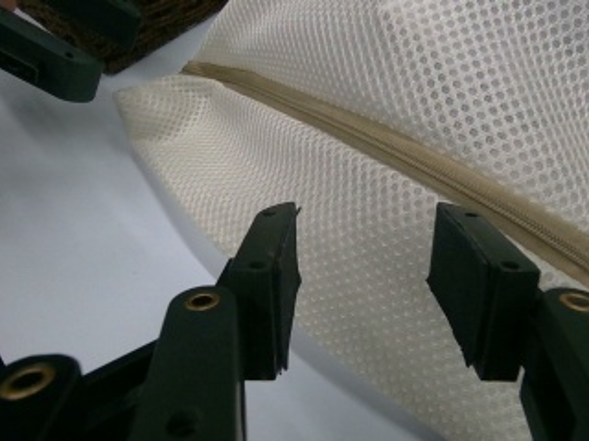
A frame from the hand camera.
Operator: quick q: the surface at (468, 265) under 1 inch from the cam?
Options: Yes | No
Robot: No
Operator: Can you tell how far the zipper seen at (457, 188) is from the camera?
Options: 5.2 inches | 0.7 inches | 1.4 inches | 2.7 inches
Robot: 5.2 inches
Operator: Judge whether the surface at (92, 221) lies more than 16 inches away from the camera.
Options: Yes | No
Robot: No
Operator: How far away does the surface at (267, 368) sit from the point where this was shot?
Options: 3.0 inches | 5.2 inches | 9.1 inches
Robot: 3.0 inches
Operator: Determine whether the surface at (251, 272) or the surface at (571, 177) is closer to the camera.
Options: the surface at (251, 272) | the surface at (571, 177)
Robot: the surface at (251, 272)
Operator: depth of the surface at (81, 381)
Options: 2.5 inches | 1.2 inches
Robot: 2.5 inches
Operator: Give an estimate of the distance between the surface at (251, 272) and the surface at (267, 368).
Options: 1.4 inches | 0.7 inches
Robot: 0.7 inches
